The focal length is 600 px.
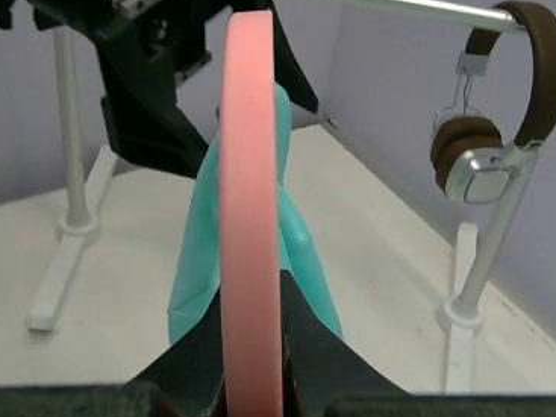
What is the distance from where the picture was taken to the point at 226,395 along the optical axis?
82mm

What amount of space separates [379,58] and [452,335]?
0.493 metres

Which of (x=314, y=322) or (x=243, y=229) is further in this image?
(x=314, y=322)

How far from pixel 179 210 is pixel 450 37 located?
0.486 meters

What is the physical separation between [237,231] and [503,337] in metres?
0.815

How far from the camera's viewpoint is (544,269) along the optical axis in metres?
0.849

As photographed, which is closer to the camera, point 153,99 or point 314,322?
point 314,322

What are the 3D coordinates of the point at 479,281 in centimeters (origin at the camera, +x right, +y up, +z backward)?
(25.5, -9.2, -76.1)

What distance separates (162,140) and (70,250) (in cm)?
50.5

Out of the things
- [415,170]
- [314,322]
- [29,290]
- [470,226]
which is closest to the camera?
[314,322]

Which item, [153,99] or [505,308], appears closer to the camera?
[153,99]

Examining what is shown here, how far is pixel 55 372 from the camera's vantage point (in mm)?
688

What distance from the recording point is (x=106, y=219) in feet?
2.925

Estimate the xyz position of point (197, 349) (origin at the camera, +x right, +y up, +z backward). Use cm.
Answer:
(-1.3, -2.3, -9.6)

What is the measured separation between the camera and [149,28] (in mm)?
352

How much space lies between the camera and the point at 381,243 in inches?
36.31

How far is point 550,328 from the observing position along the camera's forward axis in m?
0.834

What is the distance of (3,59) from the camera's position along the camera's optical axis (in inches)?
31.78

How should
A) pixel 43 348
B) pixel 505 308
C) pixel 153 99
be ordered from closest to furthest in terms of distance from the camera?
pixel 153 99 → pixel 43 348 → pixel 505 308

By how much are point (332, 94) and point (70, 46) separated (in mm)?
608

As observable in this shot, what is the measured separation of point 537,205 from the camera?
83.4 centimetres

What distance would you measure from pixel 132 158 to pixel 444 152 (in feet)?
1.259

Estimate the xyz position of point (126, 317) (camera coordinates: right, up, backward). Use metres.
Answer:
(-0.193, -0.139, -0.760)
